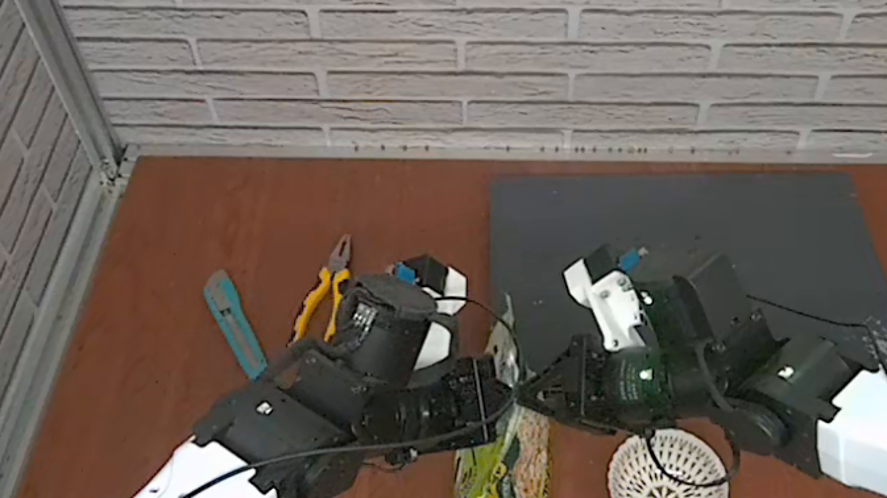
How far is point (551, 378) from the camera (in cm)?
76.6
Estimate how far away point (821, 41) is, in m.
1.136
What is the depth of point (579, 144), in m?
1.269
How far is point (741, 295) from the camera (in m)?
0.631
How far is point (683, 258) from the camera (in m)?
0.645
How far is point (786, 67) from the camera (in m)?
1.170
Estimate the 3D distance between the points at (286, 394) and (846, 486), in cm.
35.4
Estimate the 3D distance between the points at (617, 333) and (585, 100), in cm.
54.0
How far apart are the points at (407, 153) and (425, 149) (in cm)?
2.3
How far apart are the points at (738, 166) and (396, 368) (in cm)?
75.3
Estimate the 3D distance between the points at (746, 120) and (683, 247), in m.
0.619
